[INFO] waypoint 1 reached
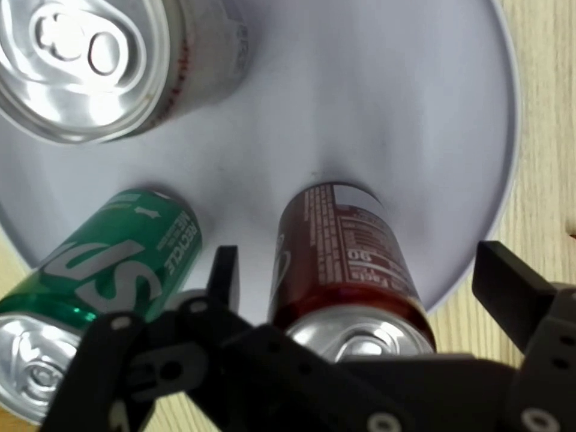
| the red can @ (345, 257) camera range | 15.6 centimeters |
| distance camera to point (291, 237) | 18.5 centimeters |
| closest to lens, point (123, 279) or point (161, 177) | Point (123, 279) |
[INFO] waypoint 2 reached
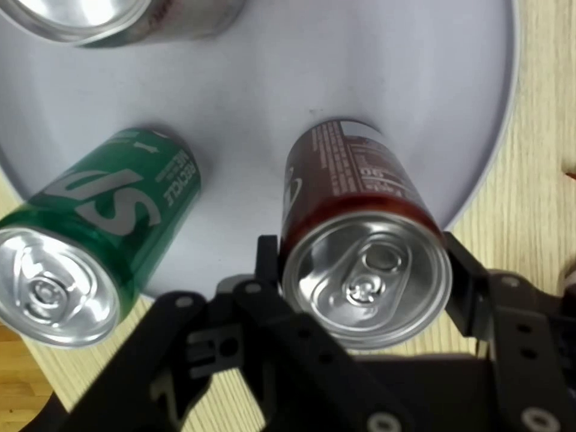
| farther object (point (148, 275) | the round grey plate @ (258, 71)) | The round grey plate @ (258, 71) |
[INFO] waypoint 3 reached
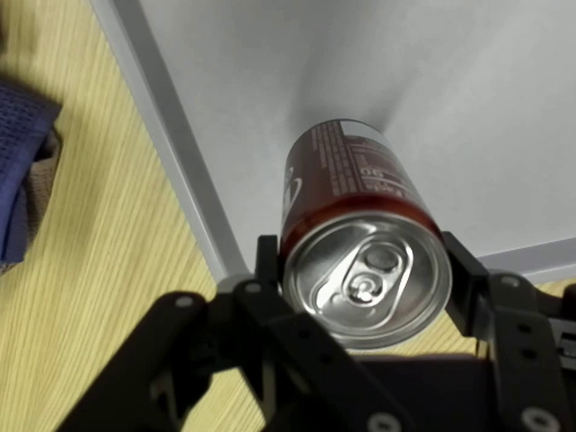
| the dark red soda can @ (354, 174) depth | 15.2 centimeters |
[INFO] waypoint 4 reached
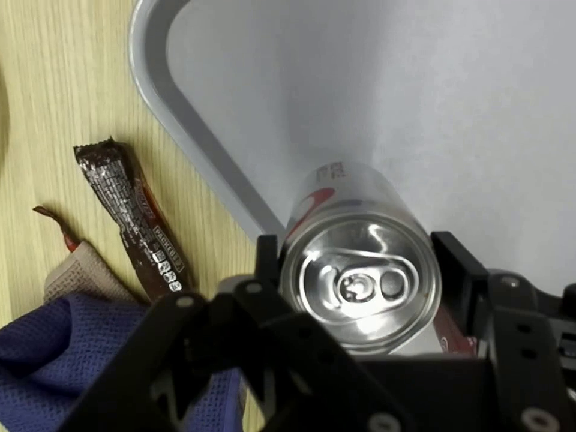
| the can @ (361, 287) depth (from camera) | 15.0 centimeters |
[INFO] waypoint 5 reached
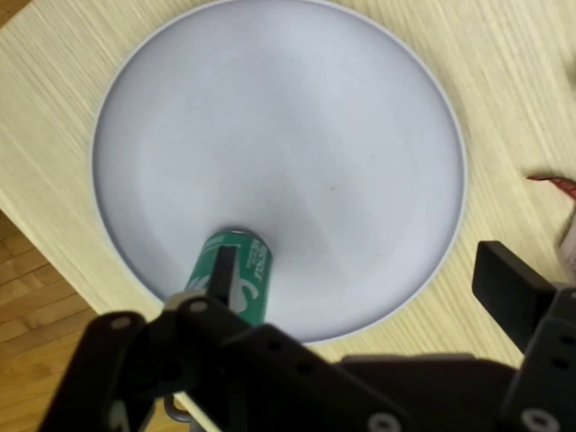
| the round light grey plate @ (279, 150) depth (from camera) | 30.7 centimeters |
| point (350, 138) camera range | 30.0 centimeters |
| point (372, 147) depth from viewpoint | 30.2 centimeters |
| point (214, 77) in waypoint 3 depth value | 25.3 centimeters |
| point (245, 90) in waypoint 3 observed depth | 25.6 centimeters |
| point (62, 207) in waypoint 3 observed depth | 30.0 centimeters |
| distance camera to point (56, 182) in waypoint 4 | 32.6 centimeters |
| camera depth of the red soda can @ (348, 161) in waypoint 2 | 16.3 centimeters |
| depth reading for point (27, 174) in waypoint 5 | 32.8 centimeters |
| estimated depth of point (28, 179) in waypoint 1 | 22.8 centimeters |
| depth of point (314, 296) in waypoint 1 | 14.1 centimeters |
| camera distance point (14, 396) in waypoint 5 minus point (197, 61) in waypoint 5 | 114.4 centimeters |
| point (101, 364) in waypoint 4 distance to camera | 30.1 centimeters |
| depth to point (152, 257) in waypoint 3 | 31.5 centimeters |
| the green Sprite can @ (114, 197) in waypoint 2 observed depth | 16.9 centimeters |
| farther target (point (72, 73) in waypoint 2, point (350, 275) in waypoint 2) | Point (72, 73) in waypoint 2 |
